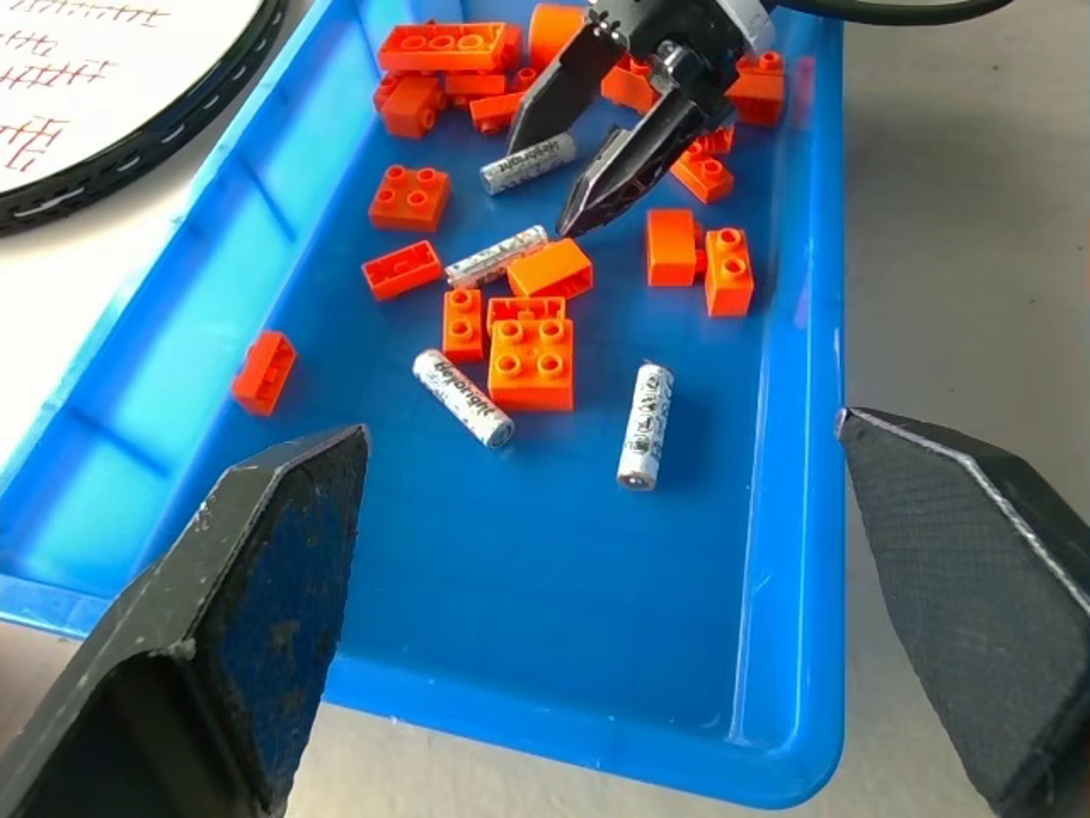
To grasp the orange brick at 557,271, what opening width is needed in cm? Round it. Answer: 2
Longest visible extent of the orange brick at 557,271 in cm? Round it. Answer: 3
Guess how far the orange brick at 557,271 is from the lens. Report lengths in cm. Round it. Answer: 27
